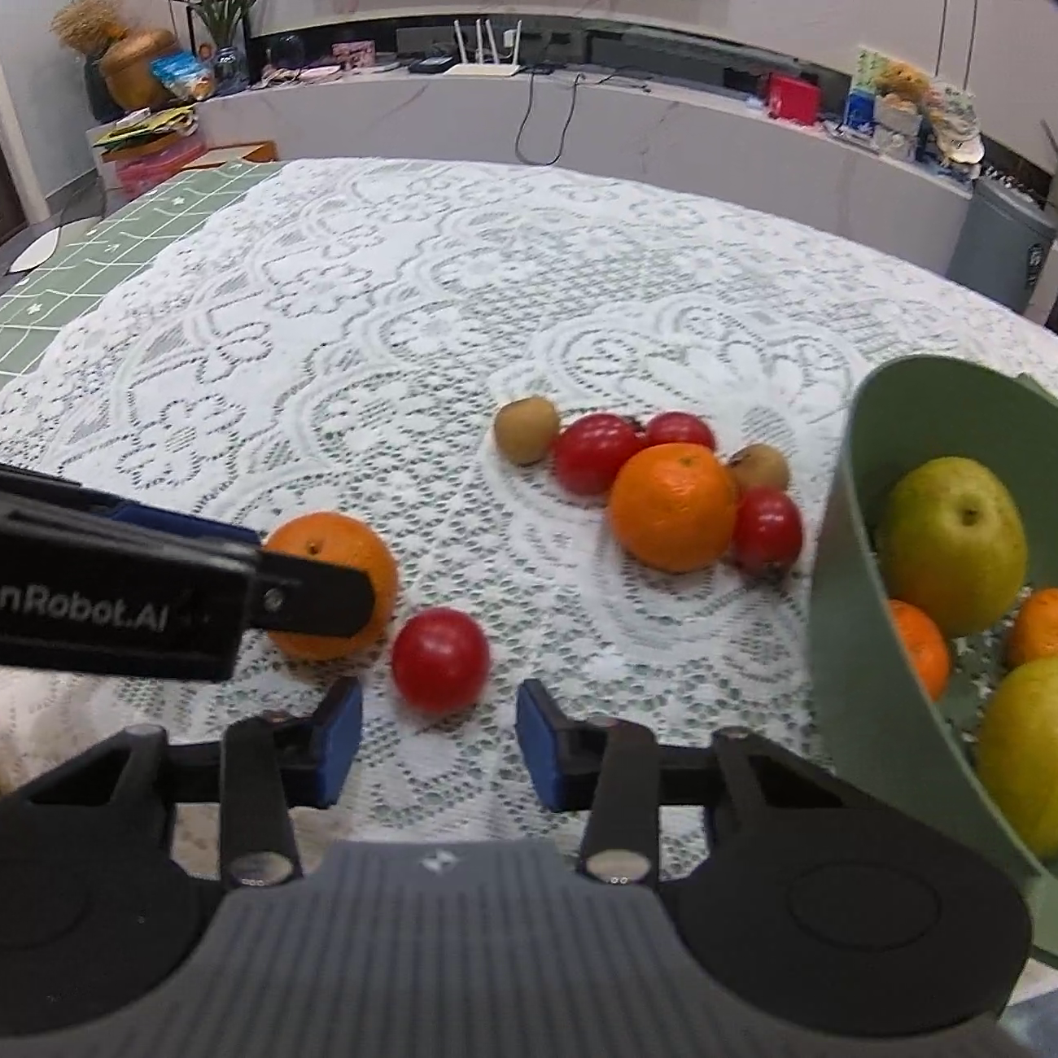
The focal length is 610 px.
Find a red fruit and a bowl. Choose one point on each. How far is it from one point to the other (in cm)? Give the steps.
Red fruit: pixel (439, 659), depth ≈ 17.1 cm
Bowl: pixel (848, 585), depth ≈ 12.1 cm
Gap across the image ≈ 10.0 cm
Depth gap = 17.1 - 12.1 = 5.0 cm
Total distance = √(gap across the image² + depth gap²) = √(10.0² + 5.0²) = 11.2 cm
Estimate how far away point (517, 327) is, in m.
0.310
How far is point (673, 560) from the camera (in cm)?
19.5
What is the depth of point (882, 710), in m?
0.107
